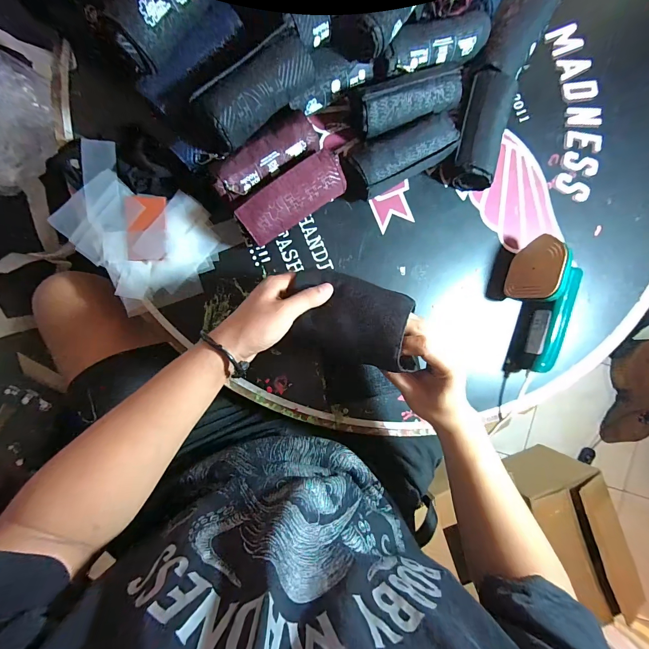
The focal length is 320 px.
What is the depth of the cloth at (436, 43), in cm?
42.7
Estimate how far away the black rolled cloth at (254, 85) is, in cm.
36.6
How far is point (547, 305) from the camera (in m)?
0.416
